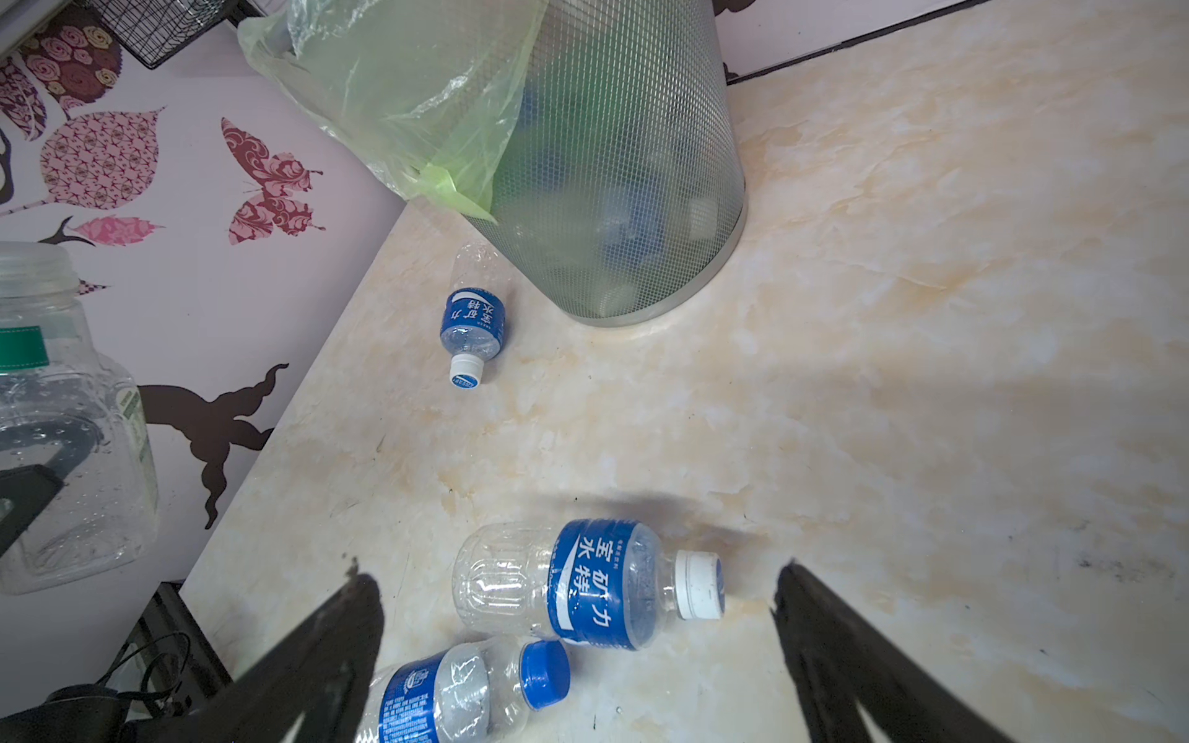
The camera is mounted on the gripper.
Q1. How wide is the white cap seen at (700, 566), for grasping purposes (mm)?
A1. Approximately 24 millimeters.

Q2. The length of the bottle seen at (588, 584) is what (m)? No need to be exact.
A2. Approximately 0.16 meters.

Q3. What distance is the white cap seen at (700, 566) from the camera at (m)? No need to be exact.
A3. Approximately 0.22 meters.

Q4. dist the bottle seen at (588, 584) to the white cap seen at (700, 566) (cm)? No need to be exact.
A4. Approximately 6 centimeters.

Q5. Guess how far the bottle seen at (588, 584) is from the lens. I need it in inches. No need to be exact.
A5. Approximately 9 inches.

